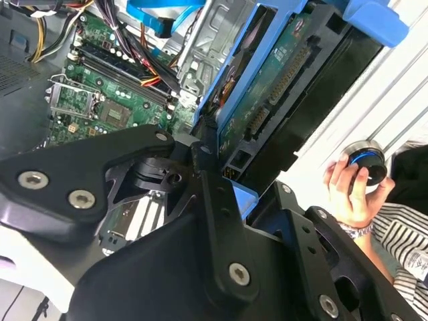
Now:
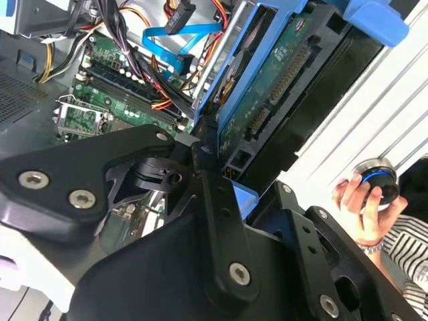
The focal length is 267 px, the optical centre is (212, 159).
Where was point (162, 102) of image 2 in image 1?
[151, 78]
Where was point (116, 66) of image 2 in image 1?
[106, 46]
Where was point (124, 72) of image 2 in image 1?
[114, 52]
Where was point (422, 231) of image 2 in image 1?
[414, 219]
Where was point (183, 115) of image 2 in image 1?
[173, 93]
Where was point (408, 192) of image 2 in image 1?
[400, 180]
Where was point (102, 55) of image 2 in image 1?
[93, 35]
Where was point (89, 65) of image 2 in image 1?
[80, 44]
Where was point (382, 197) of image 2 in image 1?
[369, 178]
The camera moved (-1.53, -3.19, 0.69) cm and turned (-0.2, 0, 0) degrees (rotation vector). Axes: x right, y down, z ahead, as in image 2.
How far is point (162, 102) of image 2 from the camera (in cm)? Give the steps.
Same point in image 1: (151, 78)
Lens distortion: small
With the camera's turn undone = (151, 78) rotated by (0.2, 0, 0) degrees = (151, 77)
Shift in y = 77 − 102 = -25 px
Pixels from centre = 77 − 159 = -82 px
Depth = (focal length × move down − pixels from centre × move ahead) ÷ shift = (267 × (-3.19) − (-82) × 0.69) ÷ (-25) = (-851.73 − (-56.58)) ÷ (-25) = -795.15 ÷ (-25) = 31.8 cm
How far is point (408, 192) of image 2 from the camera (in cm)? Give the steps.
Same point in image 1: (400, 180)
Lens distortion: small
With the camera's turn undone = (400, 180) rotated by (0.2, 0, 0) degrees = (400, 179)
Shift in y = 179 − 192 = -13 px
Pixels from centre = 179 − 159 = 20 px
Depth = (focal length × move down − pixels from centre × move ahead) ÷ shift = (267 × (-3.19) − 20 × 0.69) ÷ (-13) = (-851.73 − 13.8) ÷ (-13) = -865.53 ÷ (-13) = 66.6 cm
